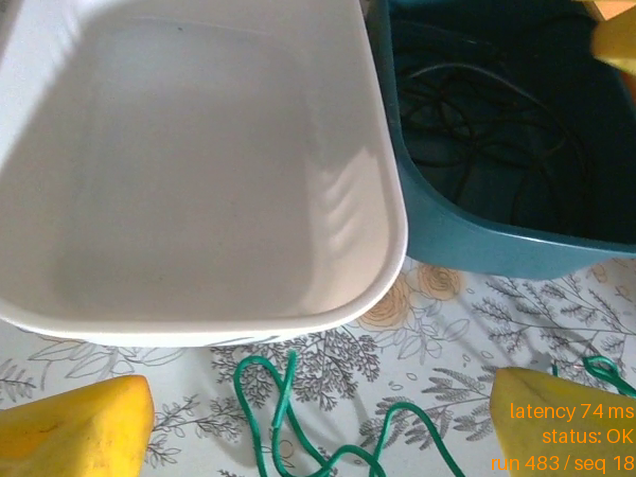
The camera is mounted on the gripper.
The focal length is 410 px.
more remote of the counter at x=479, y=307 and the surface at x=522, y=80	surface at x=522, y=80
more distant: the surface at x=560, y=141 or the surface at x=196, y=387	surface at x=560, y=141
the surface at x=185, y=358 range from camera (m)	0.19
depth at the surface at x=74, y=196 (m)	0.20
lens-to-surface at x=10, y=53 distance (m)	0.16
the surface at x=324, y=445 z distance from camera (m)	0.18
